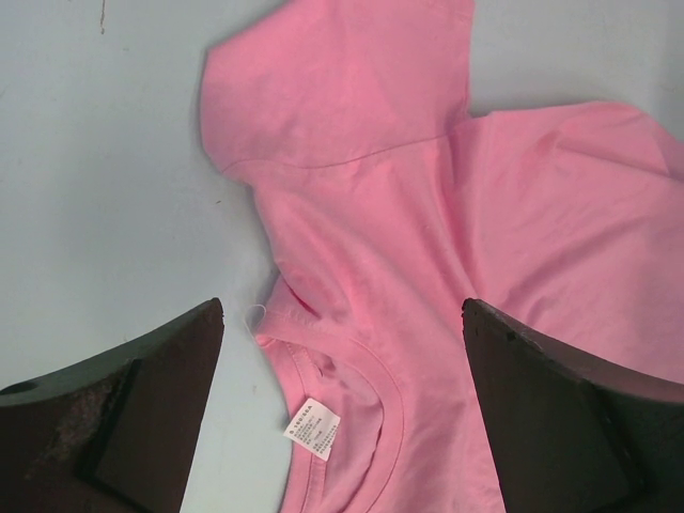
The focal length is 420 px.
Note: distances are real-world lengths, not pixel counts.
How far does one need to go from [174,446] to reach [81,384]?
4.0 centimetres

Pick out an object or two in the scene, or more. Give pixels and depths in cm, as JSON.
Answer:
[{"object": "pink shirt", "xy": [450, 214], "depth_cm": 31.7}]

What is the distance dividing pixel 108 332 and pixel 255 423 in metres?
0.107

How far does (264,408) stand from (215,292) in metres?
0.084

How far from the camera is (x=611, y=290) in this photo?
0.376 m

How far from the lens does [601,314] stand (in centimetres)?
37.3

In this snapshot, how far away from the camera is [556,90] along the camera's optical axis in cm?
34.9

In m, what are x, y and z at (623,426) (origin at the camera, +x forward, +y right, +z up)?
(0.064, 0.043, -0.026)

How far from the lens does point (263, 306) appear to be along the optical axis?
0.265 metres

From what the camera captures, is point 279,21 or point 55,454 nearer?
point 55,454

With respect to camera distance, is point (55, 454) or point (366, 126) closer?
point (55, 454)

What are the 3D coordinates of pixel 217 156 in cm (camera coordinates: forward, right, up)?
(25.8, -7.9, 6.4)

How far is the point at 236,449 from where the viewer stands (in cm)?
26.9

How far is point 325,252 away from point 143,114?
134mm

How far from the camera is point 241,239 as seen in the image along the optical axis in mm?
265

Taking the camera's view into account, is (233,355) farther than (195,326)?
Yes

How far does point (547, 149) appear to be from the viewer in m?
0.343

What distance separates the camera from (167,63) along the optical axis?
0.247 meters
